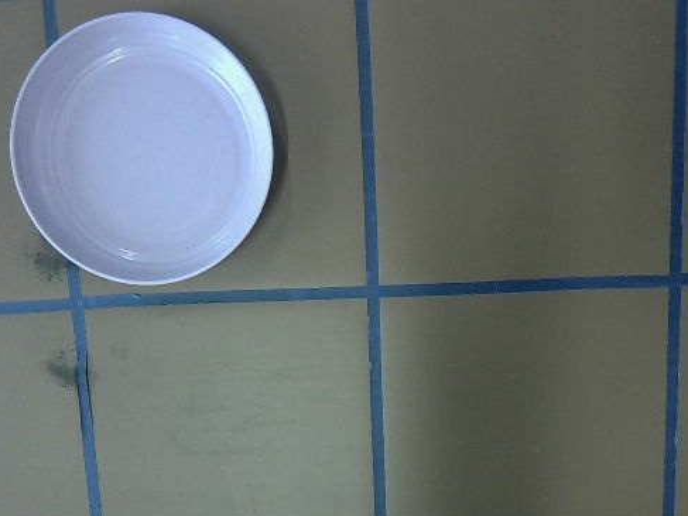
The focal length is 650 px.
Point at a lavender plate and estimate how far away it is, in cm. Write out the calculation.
Location: (141, 144)
Edge pixels: (10, 148), (273, 148)
Apparent size = 273 - 10 = 263 px
True size ≈ 20.0 cm
Depth = focal length * true size / apparent size = 650 * 20.0 / 263 = 49.4 cm
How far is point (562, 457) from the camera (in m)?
0.54
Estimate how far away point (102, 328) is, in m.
0.53
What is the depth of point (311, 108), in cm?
50.8
